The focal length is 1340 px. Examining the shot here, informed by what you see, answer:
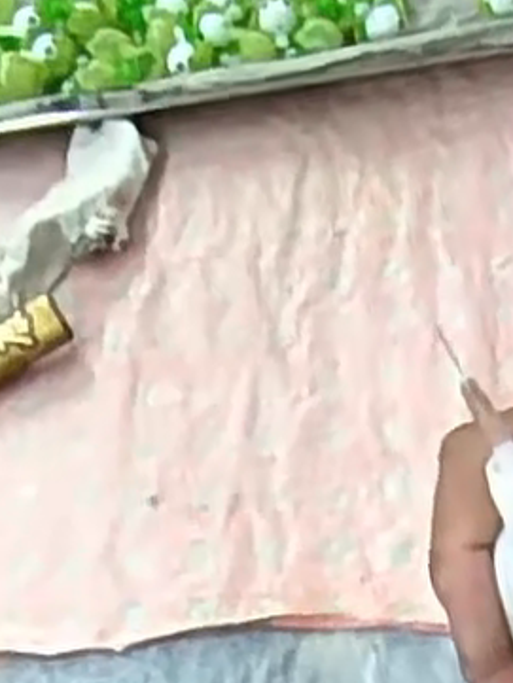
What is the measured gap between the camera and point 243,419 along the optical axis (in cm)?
42.3

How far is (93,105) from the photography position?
49.2 centimetres

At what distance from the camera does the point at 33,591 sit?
1.305 ft

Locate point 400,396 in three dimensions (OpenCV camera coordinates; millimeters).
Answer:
(46, 18, 424)

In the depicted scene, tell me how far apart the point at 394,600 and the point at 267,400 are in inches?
3.18

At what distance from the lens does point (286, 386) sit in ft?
1.409

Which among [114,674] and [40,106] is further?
[40,106]

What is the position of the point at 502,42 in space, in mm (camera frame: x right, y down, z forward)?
(88, -107, 477)

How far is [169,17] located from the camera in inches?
20.30

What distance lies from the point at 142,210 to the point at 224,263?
3.9cm

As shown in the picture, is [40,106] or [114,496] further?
[40,106]

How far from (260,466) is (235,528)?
0.83 inches

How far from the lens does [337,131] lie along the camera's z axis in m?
0.487

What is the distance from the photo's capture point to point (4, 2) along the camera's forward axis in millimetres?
533

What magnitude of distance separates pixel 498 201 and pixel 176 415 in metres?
0.135

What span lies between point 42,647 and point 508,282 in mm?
189

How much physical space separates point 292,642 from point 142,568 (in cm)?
5.2

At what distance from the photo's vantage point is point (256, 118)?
49.0cm

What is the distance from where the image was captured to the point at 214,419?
1.398 feet

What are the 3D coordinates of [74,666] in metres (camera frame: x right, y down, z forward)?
(-0.051, 0.092, 0.382)
